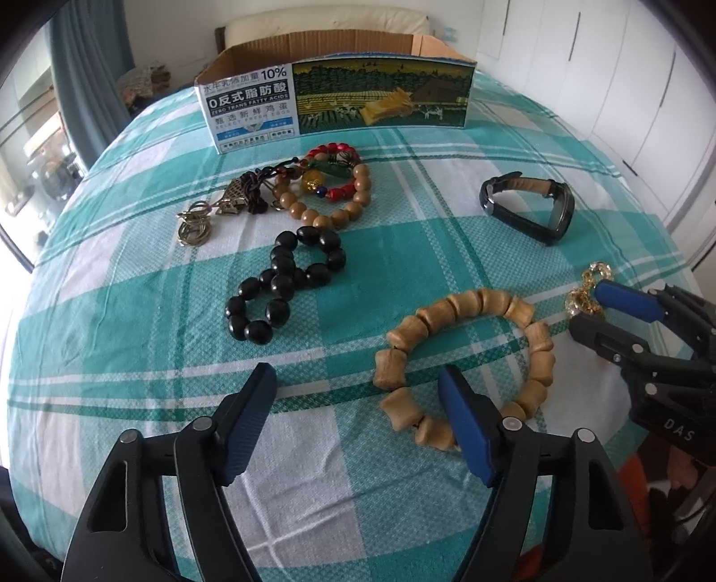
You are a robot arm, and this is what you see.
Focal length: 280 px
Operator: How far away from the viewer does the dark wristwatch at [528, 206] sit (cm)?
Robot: It's about 17.3 cm away.
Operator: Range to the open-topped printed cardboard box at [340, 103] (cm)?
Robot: 19.7 cm or so.
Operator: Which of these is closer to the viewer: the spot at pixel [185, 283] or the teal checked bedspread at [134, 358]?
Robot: Closer: the teal checked bedspread at [134, 358]
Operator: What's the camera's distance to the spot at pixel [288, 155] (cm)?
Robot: That's 19.9 cm.
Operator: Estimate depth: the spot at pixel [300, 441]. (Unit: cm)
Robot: Somewhere near 9.6 cm.
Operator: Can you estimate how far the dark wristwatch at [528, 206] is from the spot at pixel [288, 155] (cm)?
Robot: Straight line: 19.4 cm.
